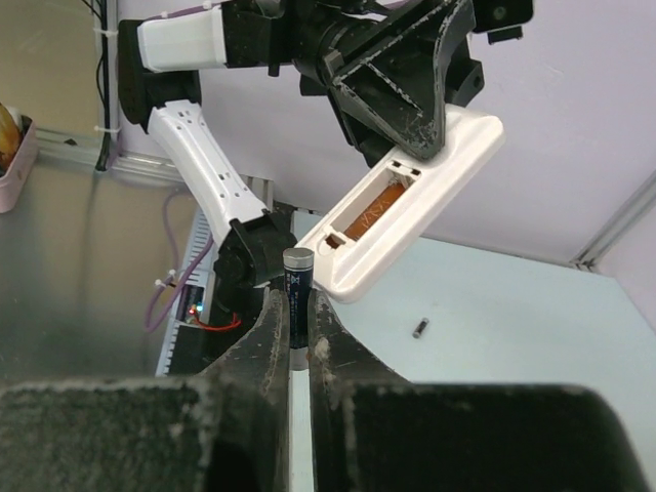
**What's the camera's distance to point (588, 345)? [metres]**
0.772m

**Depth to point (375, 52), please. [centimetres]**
26.6cm

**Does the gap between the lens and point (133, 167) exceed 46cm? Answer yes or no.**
yes

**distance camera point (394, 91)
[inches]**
10.0in

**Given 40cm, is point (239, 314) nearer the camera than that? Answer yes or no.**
no

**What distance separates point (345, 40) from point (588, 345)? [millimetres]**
708mm

